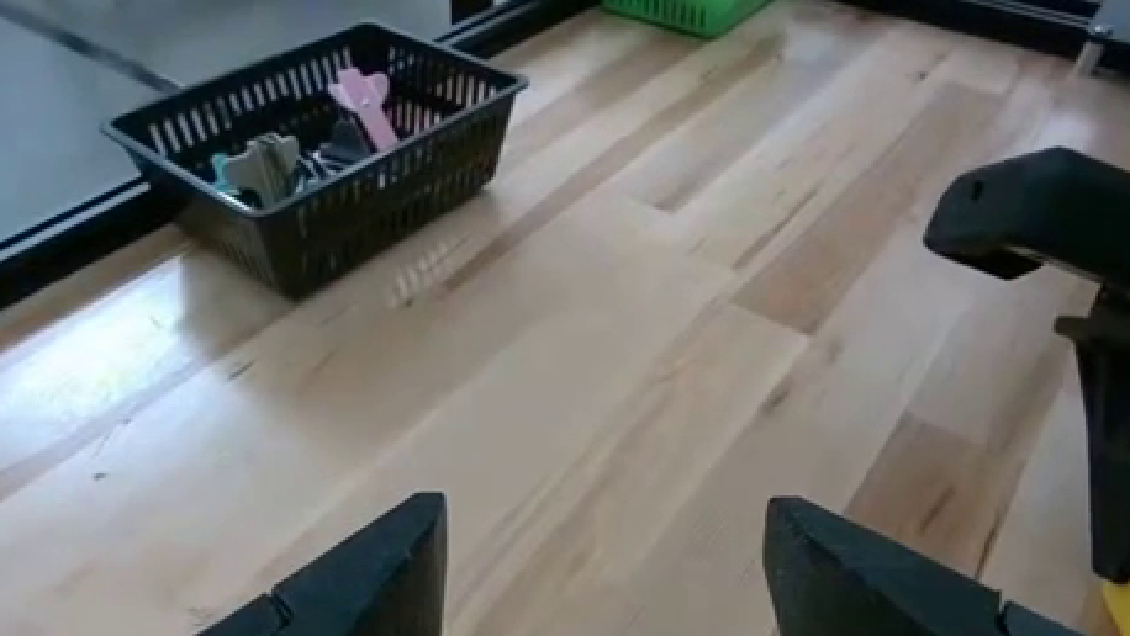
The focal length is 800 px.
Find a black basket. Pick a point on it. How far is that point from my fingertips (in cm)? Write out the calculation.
Where the fingertips would meet: pixel (610, 546), depth ~ 11.0 cm
Black basket: pixel (302, 240), depth ~ 31.1 cm
Forward = object depth - fingertip depth = 31.1 - 11.0 = 20.1 cm
Right of the fingertips ~ -10.1 cm
Down from the fingertips ~ -8.4 cm
Distance = sqrt(forward**2 + right**2 + down**2) = sqrt(20.1**2 + (-10.1)**2 + (-8.4)**2) = 24.0 cm
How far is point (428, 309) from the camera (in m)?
0.33
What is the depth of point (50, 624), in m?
0.23
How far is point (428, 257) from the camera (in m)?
0.36
